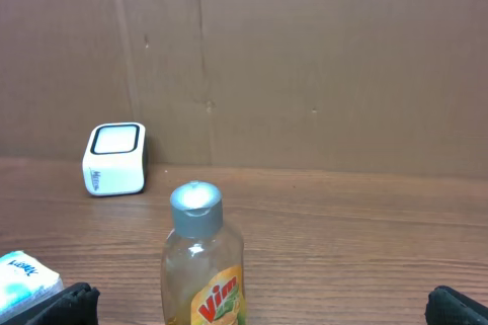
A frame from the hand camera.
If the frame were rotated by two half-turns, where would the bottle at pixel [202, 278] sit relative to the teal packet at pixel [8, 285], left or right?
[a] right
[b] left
[a]
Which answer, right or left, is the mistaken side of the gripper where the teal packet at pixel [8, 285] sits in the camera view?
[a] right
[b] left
[a]
